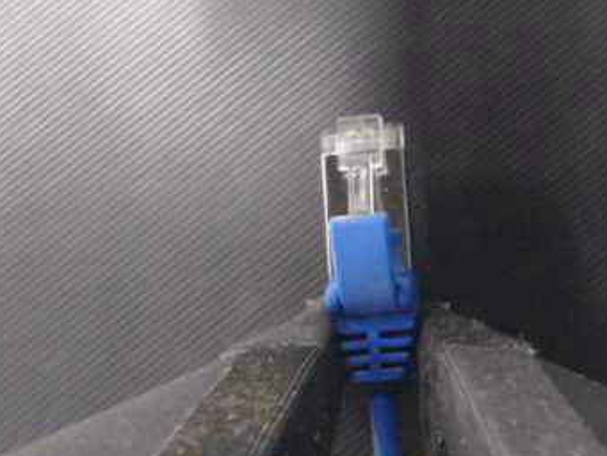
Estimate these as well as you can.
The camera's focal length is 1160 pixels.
**Question:** From the camera, how far is point column 125, row 246? Measure in mm. Answer in JSON.
**Answer:** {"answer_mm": 185}

**Question:** What's the range from the camera to point column 202, row 351? Measure in mm. Answer in JSON.
**Answer:** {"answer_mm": 180}

**Question:** 400 mm — is point column 264, row 20 closer than that to the camera? Answer in JSON.
**Answer:** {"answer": true}

**Question:** How far back from the lens is point column 470, row 202? Measure in mm. Answer in JSON.
**Answer:** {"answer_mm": 175}

**Question:** how far away is point column 437, row 18 from the camera in this shot
Measure in mm. Answer in JSON.
**Answer:** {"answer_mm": 180}

**Question:** Find the distance between point column 125, row 246 and point column 470, row 202. Measure in mm. Answer in JSON.
**Answer:** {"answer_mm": 55}

